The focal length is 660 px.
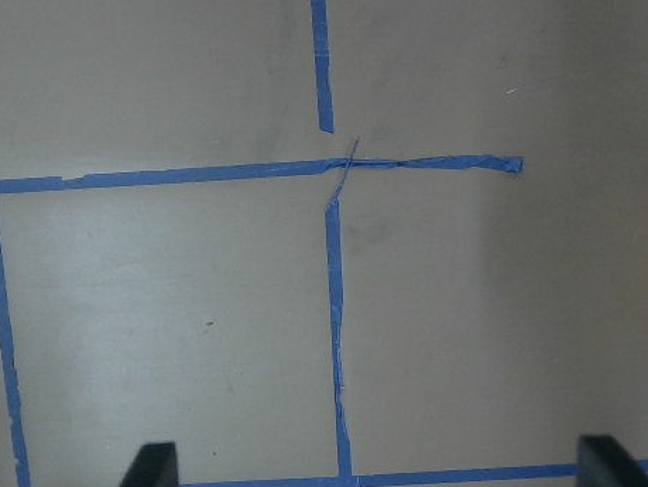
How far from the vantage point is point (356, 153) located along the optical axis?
45.3 centimetres

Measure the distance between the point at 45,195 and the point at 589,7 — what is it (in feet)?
1.29

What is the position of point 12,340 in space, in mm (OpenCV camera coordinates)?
(-227, 71, 480)

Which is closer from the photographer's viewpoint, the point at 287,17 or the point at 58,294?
the point at 287,17

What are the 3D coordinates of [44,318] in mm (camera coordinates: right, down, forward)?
(-202, 54, 477)

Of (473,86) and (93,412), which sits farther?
(93,412)

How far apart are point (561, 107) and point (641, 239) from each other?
4.33 inches

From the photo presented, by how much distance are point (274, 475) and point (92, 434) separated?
0.455 ft

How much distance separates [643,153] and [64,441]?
0.47m

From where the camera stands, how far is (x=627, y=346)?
47.6 cm

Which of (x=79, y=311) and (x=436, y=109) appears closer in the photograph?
(x=436, y=109)

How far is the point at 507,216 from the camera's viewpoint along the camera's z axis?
46.0 centimetres

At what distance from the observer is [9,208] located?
18.20 inches

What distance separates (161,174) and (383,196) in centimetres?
15.6

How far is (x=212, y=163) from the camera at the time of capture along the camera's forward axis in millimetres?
455

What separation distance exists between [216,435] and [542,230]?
11.01 inches

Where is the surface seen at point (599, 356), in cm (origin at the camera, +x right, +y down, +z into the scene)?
(19.9, 8.2, 47.8)

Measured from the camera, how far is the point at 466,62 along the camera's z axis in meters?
0.44

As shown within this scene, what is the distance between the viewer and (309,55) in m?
0.44

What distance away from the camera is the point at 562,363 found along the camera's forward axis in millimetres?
479

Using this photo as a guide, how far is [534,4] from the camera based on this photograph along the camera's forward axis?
43.3 centimetres
